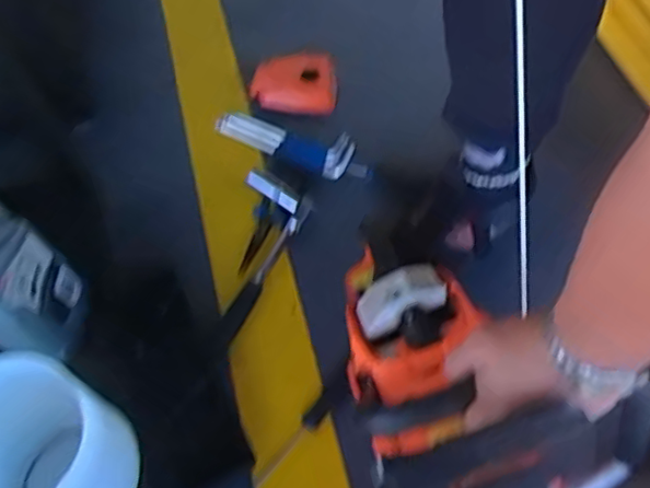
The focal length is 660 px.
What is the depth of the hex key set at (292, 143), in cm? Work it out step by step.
Edges: (215, 129), (353, 156)
True size parallel to the image plane ≈ 20.6 cm
Size in the image = √((353 − 215)² + (156 − 129)²) = 141 px
Distance from the camera = focal length × true size ÷ size in the image = 660 × 20.6 ÷ 141 = 96.4 cm
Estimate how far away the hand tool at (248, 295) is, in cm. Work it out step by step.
Edges: (298, 195), (211, 343)
True size parallel to the image plane ≈ 22.1 cm
Size in the image = √((298 − 211)² + (343 − 195)²) = 172 px
Distance from the camera = focal length × true size ÷ size in the image = 660 × 22.1 ÷ 172 = 84.8 cm
